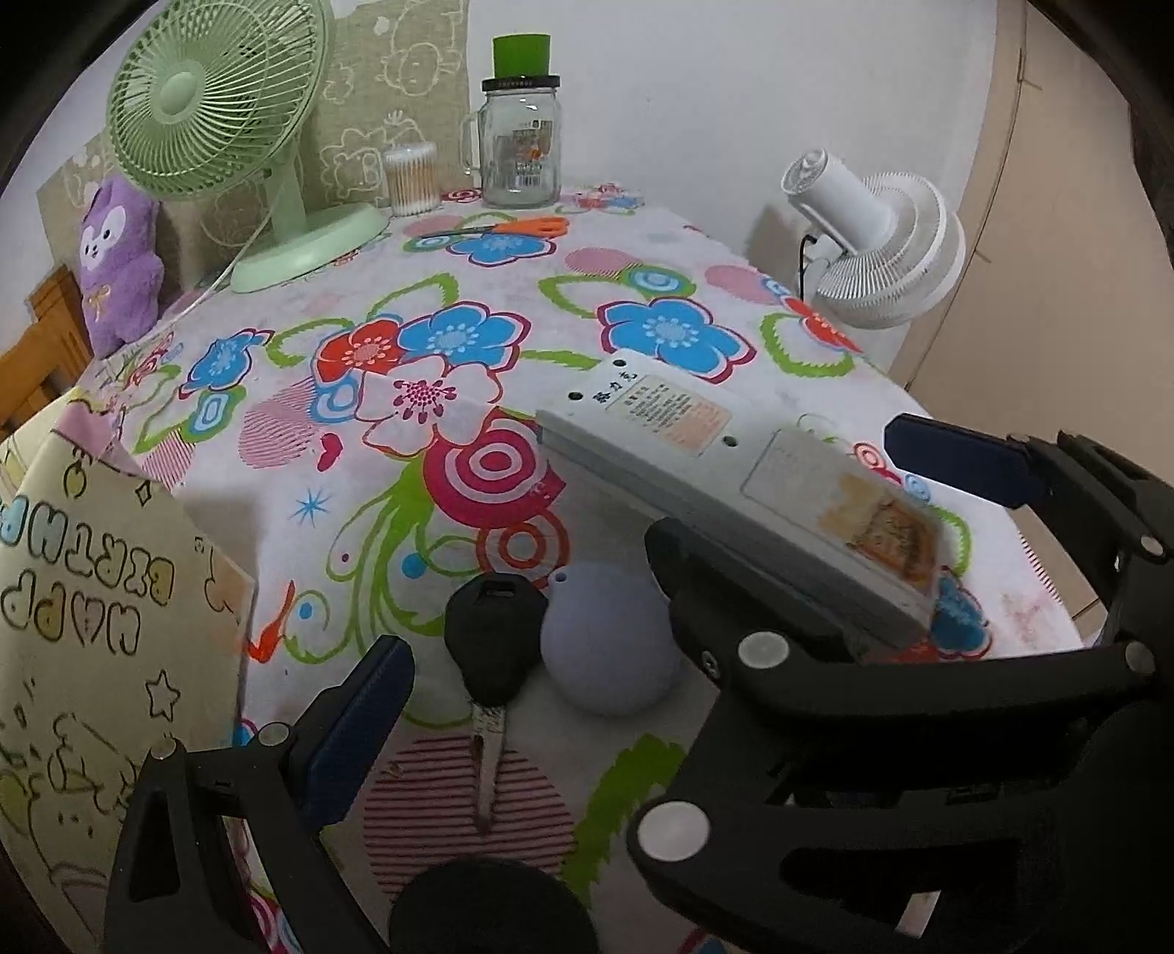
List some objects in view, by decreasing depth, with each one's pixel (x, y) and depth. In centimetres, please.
1. white fan: [889, 248], 43.6 cm
2. cotton swab container: [411, 170], 33.1 cm
3. orange scissors: [545, 227], 31.9 cm
4. black car key: [493, 624], 12.3 cm

